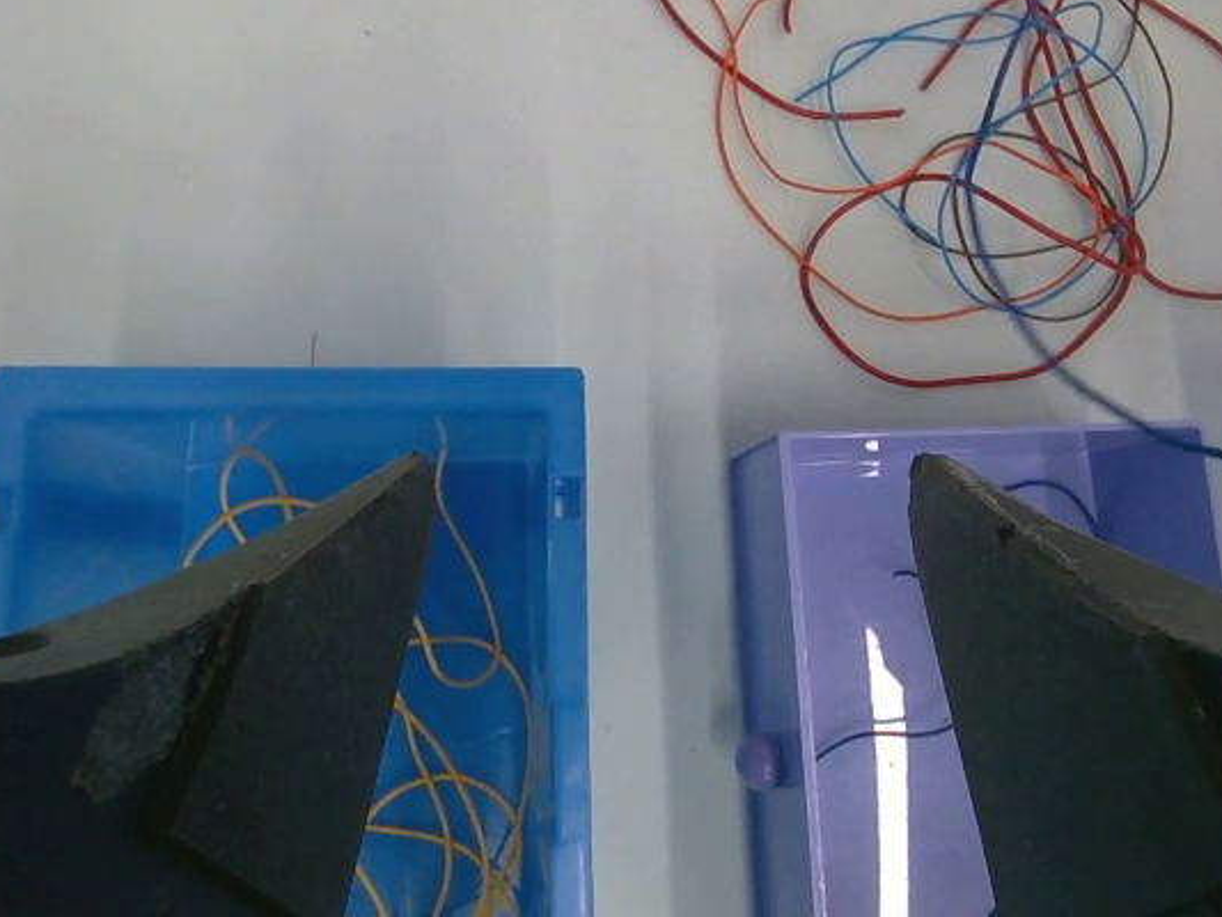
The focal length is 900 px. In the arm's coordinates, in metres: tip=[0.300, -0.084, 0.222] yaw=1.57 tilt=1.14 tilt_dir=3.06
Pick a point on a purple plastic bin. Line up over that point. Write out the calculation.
Purple plastic bin: at (860, 835)
Going straight down, the gripper lands at: (578, 553)
Gap right in the picture: about 0.112 m
Gap up in the picture: about -0.108 m
Picture right, in the arm's axes = (cos(yaw), sin(yaw)) = (cos(1.57), sin(1.57)) = (0.001, 1.000)
Picture up, in the arm's axes = (-sin(yaw), cos(yaw)) = (-1.000, 0.001)
Move = gap right * picture right + gap up * picture up = 0.112 * (0.001, 1.000) + (-0.108) * (-1.000, 0.001) = (0.108, 0.112) m
New position = tip + move = (0.300, -0.084) + (0.108, 0.112) = (0.408, 0.028) m
Distance to move = sqrt(0.108^2 + 0.112^2) = 0.156 m
Lined up already (within 0.02 m)? 0.156 >= 0.02, so no
